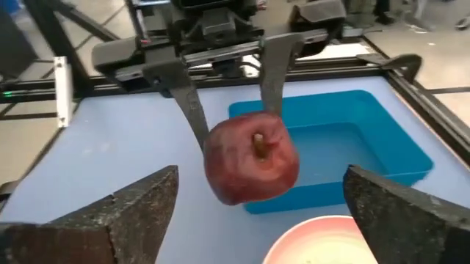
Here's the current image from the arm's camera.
If the blue bin at pixel x=345, y=131 were shoved to the left across the picture, would it head toward the middle or the edge?
Answer:
the middle
Does dragging the pink plate at pixel x=324, y=241 leftward take it away from the middle of the image?
Answer:
no
